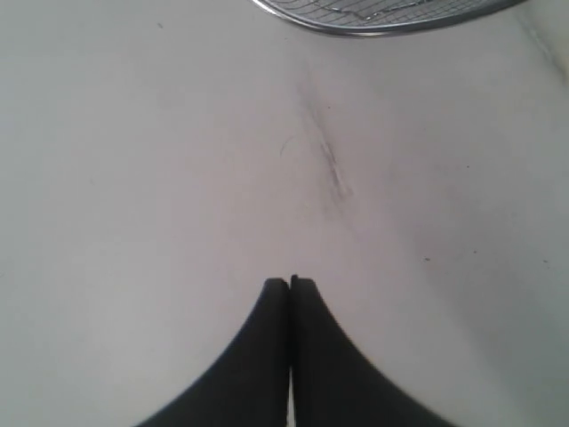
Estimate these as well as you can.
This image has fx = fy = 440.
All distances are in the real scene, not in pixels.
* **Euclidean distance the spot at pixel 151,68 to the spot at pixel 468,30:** 240 millimeters
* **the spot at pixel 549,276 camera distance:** 299 millimeters
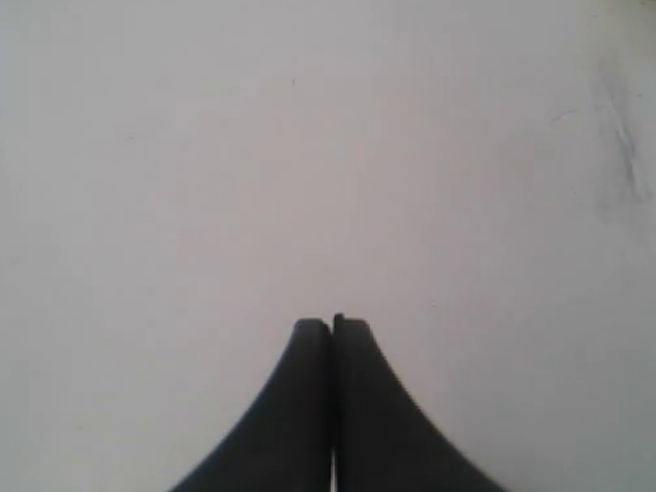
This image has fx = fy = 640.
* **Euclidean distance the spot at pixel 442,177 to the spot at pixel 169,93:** 148 millimeters
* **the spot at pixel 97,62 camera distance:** 346 millimeters
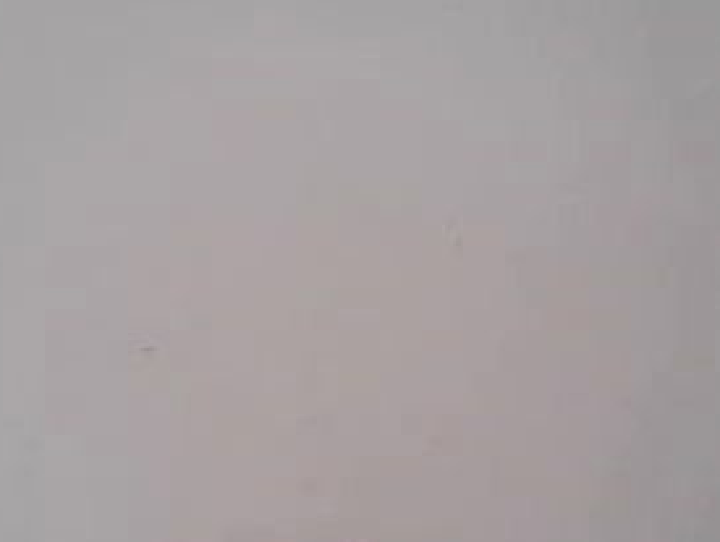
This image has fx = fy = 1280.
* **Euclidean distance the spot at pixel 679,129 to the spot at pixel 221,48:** 156 millimeters
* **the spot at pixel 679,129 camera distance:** 376 millimeters
